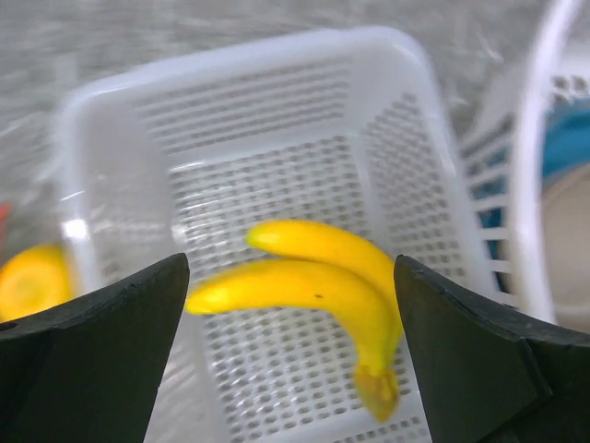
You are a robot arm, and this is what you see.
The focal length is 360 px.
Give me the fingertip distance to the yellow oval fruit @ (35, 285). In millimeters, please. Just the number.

244

